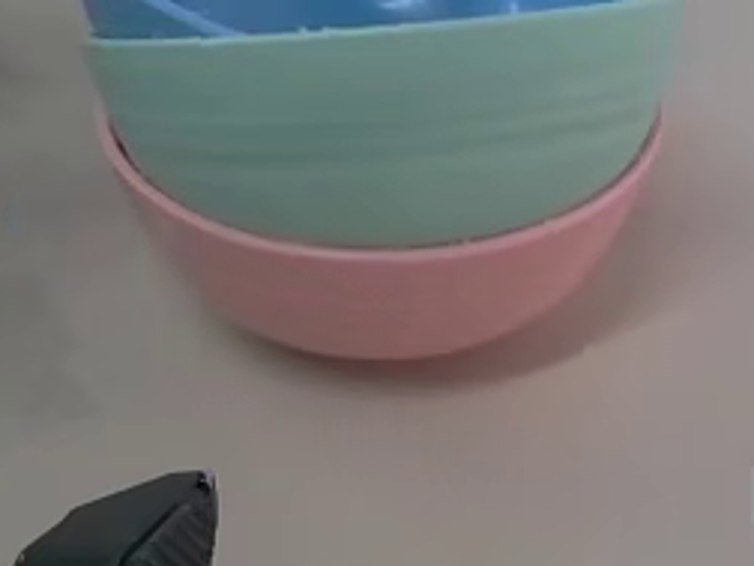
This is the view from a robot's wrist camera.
How far away from the viewer does the green bowl at (426, 136) sit?
about 228 mm

How long is the green bowl at (426, 136) at its longest point?
about 113 mm

Could you tell me how far apart the green bowl at (426, 136) and the pink bowl at (387, 285) really are?
about 35 mm

camera to the pink bowl at (387, 285) distance pls
about 249 mm

